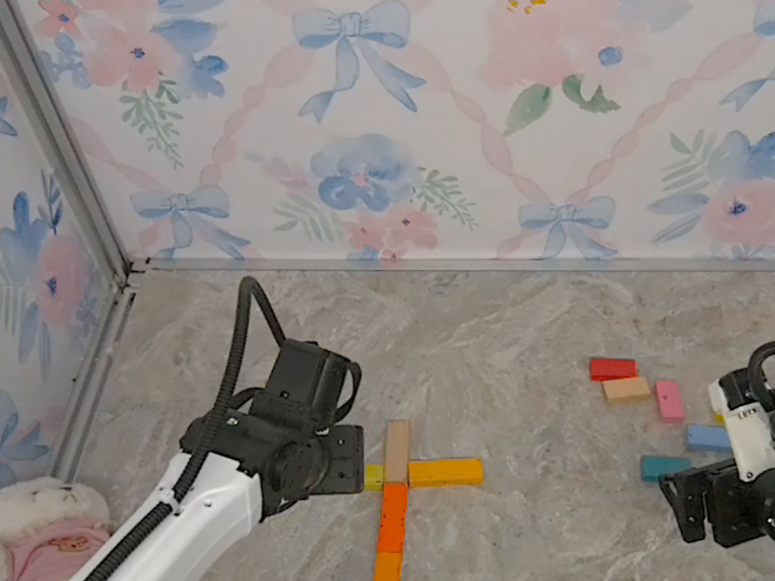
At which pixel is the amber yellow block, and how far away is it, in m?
(420, 474), 0.989 m
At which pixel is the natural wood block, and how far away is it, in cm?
(397, 443), 101.7 cm
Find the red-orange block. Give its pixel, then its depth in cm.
(392, 514), 96.7 cm
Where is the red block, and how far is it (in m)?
(601, 368), 1.113 m
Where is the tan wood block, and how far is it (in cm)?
(619, 390), 107.2 cm
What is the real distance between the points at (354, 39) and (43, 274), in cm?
51.4
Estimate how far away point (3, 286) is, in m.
0.974
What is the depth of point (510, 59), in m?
1.007
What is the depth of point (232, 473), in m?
0.559
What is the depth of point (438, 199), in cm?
117.3
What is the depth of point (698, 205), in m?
1.188
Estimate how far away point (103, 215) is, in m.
1.173
